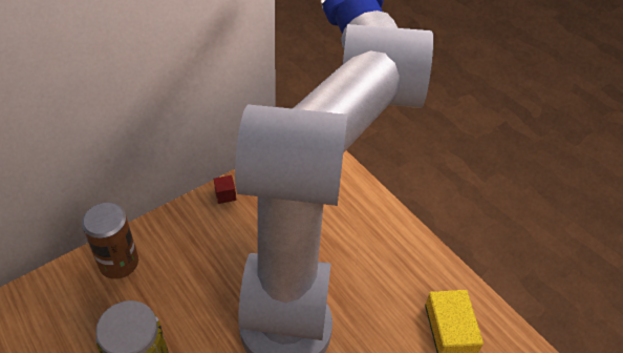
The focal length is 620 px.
Operator: In this picture, how far from the camera is the can located at column 110, row 240? No need to be exact.
Robot: The depth is 36in.
Operator: In this picture, how far from the camera is point column 94, row 201? No need to be exact.
Robot: I'd say 48in.
Operator: Does the block located at column 224, row 189 sit beyond the 20in mark from the camera? Return a boolean.
Robot: true
